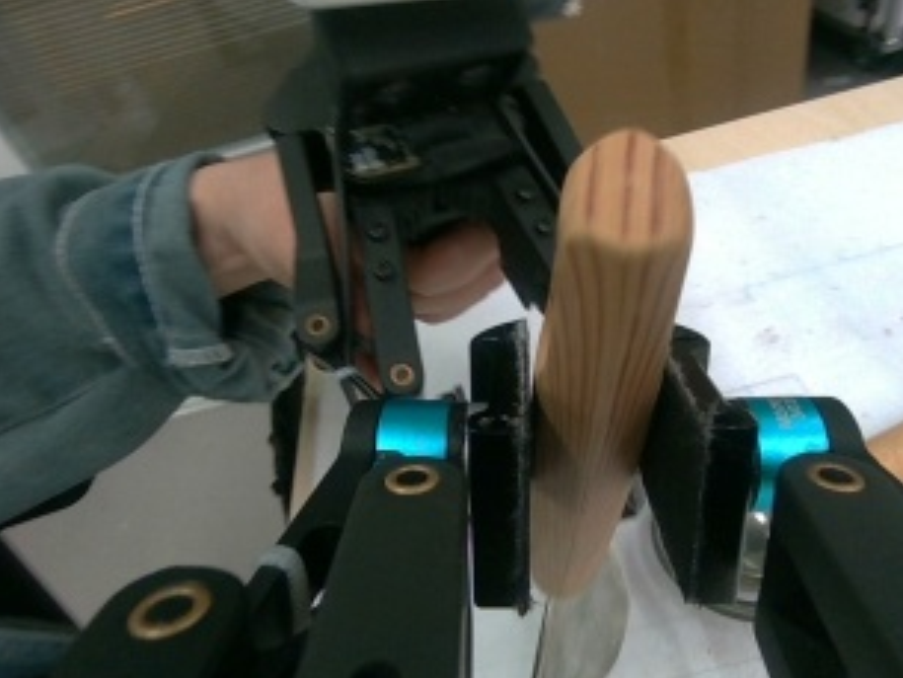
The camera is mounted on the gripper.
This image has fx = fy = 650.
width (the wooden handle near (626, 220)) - 0.017 meters
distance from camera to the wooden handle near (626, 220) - 0.071 meters
